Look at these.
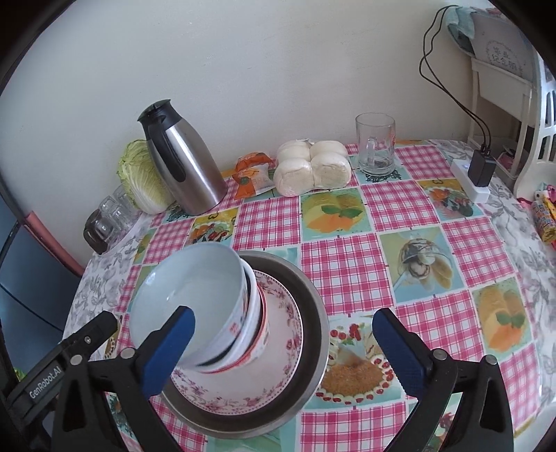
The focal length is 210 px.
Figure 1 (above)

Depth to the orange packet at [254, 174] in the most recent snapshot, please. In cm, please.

roughly 43.3 centimeters

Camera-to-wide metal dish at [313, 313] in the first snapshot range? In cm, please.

roughly 21.1 centimeters

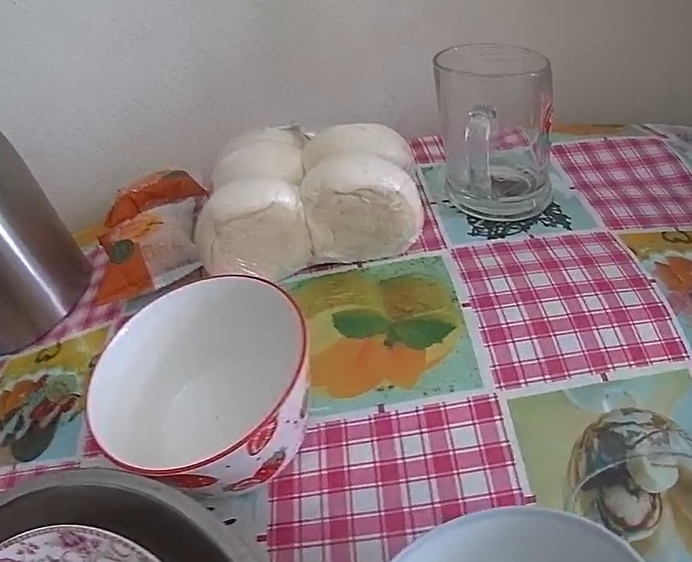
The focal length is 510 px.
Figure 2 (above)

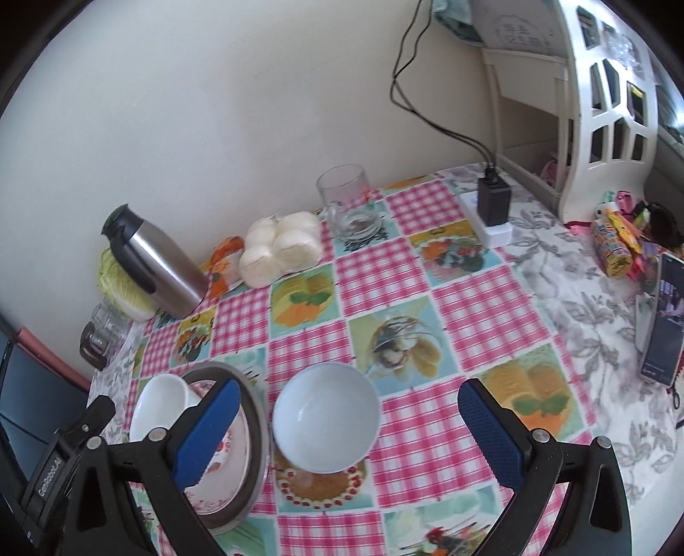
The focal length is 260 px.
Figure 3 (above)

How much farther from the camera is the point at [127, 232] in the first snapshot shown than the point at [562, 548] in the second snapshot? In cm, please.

38.3 centimeters

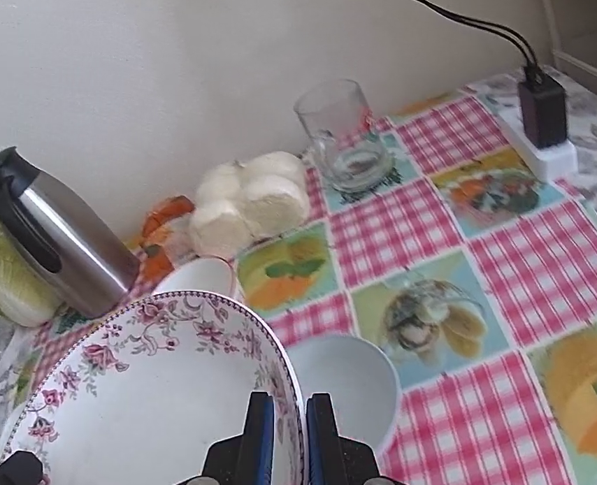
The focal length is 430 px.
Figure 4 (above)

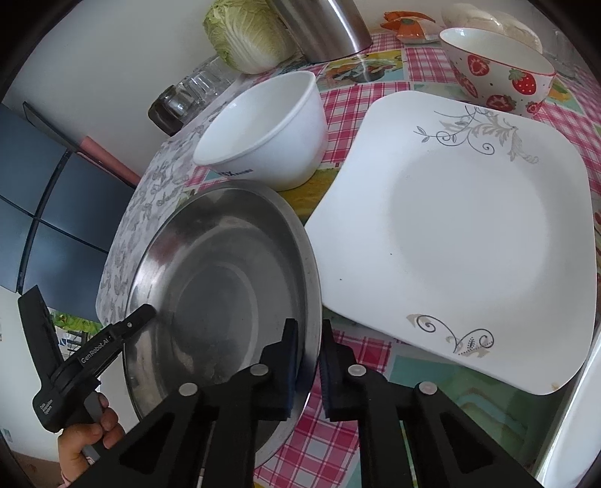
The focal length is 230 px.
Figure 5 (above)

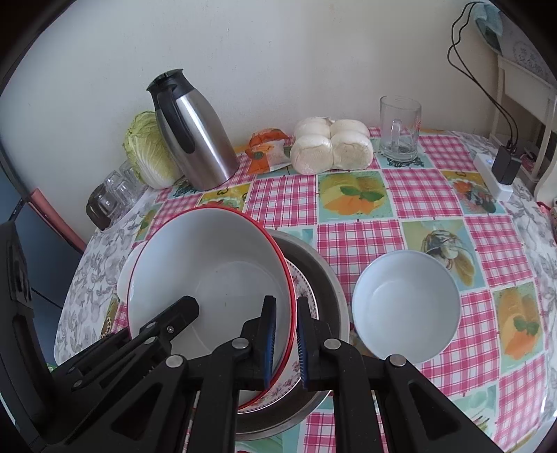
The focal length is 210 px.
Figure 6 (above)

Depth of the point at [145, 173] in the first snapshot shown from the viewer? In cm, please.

roughly 41.8 centimeters

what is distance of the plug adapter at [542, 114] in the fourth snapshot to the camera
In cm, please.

roughly 35.5 centimeters

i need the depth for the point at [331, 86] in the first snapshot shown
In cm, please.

roughly 41.0 centimeters

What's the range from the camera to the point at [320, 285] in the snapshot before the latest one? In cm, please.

roughly 10.7 centimeters

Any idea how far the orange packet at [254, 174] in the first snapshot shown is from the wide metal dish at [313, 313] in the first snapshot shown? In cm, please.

roughly 32.6 centimeters

